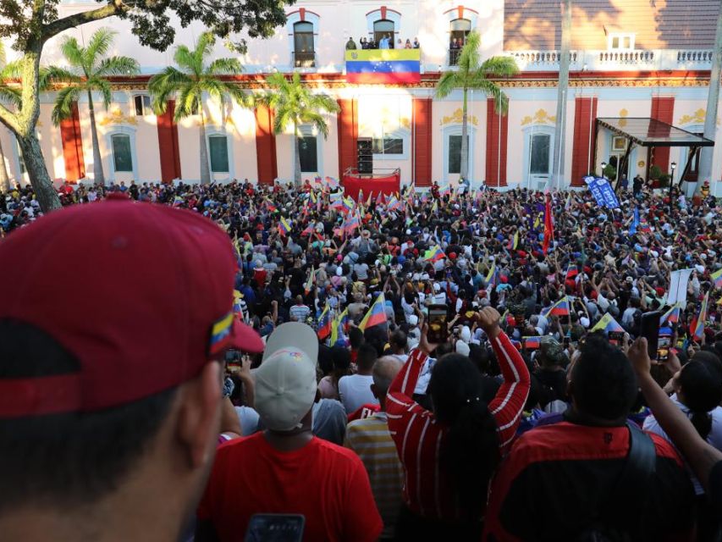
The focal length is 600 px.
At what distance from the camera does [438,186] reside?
24.8 meters

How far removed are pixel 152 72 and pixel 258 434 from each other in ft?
97.2

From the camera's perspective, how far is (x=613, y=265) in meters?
11.0

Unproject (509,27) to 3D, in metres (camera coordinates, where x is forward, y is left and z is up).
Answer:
(28.01, -7.00, 11.48)

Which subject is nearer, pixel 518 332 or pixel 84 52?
pixel 518 332

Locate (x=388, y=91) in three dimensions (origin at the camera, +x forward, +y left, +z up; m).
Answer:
(27.74, -1.27, 8.32)

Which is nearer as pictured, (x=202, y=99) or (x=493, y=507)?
(x=493, y=507)

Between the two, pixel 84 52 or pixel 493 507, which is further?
pixel 84 52

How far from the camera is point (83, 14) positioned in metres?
10.9

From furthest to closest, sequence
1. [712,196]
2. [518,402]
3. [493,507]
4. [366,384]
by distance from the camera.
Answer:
[712,196], [366,384], [518,402], [493,507]

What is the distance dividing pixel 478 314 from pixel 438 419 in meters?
0.57

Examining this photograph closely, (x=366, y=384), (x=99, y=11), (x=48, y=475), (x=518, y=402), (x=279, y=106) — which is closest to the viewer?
(x=48, y=475)

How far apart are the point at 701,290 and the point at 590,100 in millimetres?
19660

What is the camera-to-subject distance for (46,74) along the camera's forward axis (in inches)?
986

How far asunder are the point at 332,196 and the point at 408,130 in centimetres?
1203

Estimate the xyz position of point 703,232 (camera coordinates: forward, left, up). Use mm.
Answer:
(15461, -9018, 1013)

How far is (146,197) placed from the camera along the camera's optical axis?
19903 mm

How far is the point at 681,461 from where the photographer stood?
6.88 feet

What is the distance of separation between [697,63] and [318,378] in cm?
2790

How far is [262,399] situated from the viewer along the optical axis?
81.9 inches

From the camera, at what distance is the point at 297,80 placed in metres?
26.3

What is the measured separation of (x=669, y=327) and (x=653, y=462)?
5007mm

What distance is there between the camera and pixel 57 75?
25.2 meters
